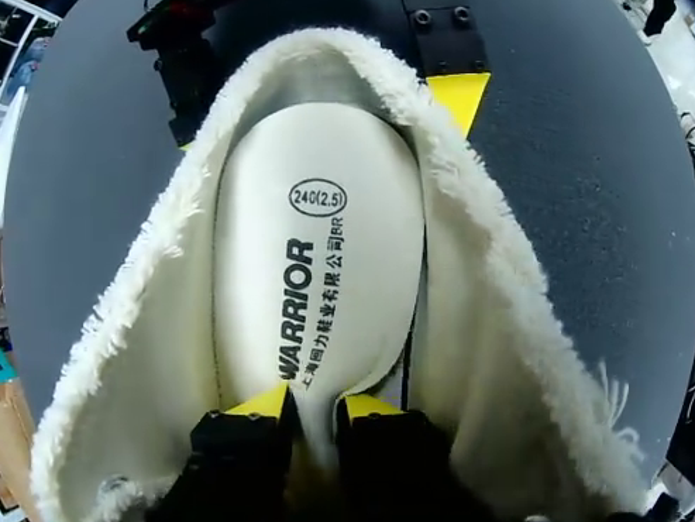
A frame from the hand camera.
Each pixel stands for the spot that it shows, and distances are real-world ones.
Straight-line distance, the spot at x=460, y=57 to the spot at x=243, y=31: 117 millimetres.
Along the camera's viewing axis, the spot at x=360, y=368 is 83 millimetres out.
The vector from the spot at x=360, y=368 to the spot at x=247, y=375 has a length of 35 millimetres.
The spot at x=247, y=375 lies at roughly 83 millimetres from the camera.
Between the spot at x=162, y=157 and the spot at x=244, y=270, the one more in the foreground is the spot at x=244, y=270.
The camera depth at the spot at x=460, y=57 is 70 millimetres.
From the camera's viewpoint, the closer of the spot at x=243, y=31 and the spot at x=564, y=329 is the spot at x=564, y=329.
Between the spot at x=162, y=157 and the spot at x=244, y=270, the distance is 100 millimetres.
